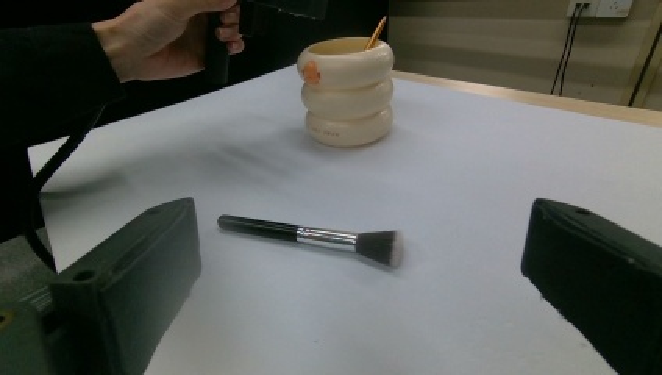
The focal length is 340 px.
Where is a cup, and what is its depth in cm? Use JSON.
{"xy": [344, 69], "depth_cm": 32.3}
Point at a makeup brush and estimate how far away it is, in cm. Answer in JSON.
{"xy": [378, 246], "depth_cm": 22.7}
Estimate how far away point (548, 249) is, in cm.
8.1
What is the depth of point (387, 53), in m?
0.34
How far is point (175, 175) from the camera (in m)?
0.37
